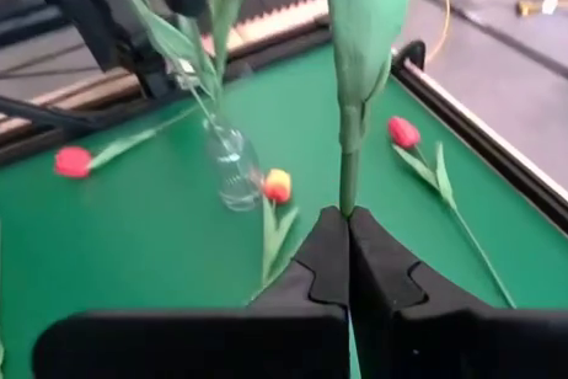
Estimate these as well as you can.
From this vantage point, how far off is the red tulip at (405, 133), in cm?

around 55.3 centimeters

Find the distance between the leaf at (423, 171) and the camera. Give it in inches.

around 20.5 inches

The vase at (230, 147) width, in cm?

around 5.0 centimeters

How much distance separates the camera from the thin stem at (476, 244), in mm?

around 451 millimeters

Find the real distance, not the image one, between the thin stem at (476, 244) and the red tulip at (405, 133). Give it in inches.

around 7.0 inches

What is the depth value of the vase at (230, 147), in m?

around 0.462 meters

